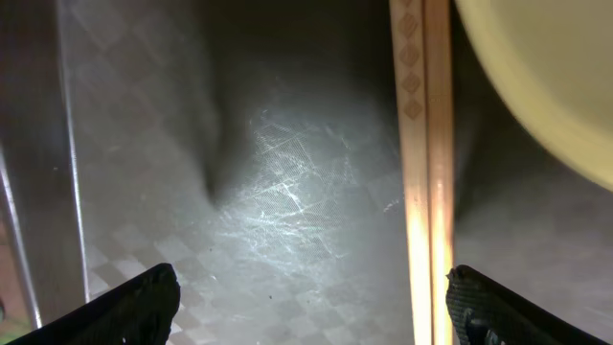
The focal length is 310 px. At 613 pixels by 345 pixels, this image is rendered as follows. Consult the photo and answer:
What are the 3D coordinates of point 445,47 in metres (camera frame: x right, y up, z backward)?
(0.035, 0.032, -0.080)

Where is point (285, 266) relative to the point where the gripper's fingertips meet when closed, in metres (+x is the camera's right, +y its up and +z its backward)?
(-0.008, -0.004, -0.028)

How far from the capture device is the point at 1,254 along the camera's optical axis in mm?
137

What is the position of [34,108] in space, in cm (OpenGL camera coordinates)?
(-8.5, 2.0, -9.5)

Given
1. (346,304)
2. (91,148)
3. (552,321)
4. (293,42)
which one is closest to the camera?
(552,321)

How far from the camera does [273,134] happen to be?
97 mm

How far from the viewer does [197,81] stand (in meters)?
0.091

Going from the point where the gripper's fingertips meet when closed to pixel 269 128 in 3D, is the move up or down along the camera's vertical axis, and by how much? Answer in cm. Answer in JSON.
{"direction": "up", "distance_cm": 4.7}

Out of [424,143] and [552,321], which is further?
[424,143]

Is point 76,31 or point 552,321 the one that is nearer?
point 552,321

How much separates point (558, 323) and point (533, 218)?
0.050 metres

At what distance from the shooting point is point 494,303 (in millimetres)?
73

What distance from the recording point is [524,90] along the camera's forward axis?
0.084 meters

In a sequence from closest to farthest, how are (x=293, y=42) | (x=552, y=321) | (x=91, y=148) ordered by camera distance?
1. (x=552, y=321)
2. (x=293, y=42)
3. (x=91, y=148)

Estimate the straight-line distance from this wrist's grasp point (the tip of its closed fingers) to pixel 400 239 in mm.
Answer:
39

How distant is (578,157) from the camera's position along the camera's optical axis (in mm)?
91

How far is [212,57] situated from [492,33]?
0.244 ft

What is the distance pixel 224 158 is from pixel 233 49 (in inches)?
1.36

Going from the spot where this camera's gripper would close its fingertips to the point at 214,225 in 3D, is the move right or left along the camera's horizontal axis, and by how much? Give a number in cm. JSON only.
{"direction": "left", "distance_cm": 3.5}

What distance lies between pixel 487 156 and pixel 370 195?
0.123 ft

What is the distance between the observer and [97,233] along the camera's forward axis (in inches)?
4.89

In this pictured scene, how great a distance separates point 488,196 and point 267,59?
81 millimetres

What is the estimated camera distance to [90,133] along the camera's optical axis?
10.2 centimetres

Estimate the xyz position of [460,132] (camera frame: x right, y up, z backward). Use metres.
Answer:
(0.045, 0.012, -0.091)

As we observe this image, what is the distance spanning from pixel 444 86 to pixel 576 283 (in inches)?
3.71

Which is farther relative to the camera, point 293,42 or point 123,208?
point 123,208

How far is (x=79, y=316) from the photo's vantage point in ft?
0.205
